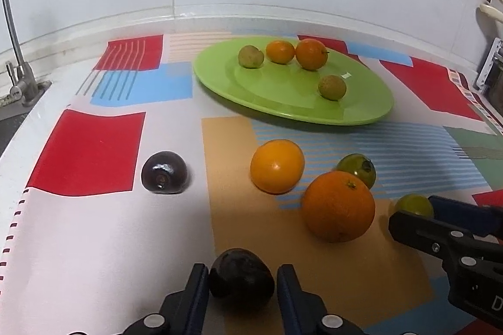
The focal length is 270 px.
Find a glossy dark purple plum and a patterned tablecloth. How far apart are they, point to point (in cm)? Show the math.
Glossy dark purple plum: pixel (164, 172), depth: about 14.7 cm
Patterned tablecloth: pixel (85, 239), depth: about 13.5 cm
Difference across the image: about 6.1 cm
Depth difference = 14.7 - 13.5 = 1.2 cm
Distance = sqrt(difference across the image^2 + depth difference^2) = sqrt(6.1^2 + 1.2^2) = 6.2 cm
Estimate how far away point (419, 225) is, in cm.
11.9
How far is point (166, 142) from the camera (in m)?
0.19
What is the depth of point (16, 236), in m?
0.12
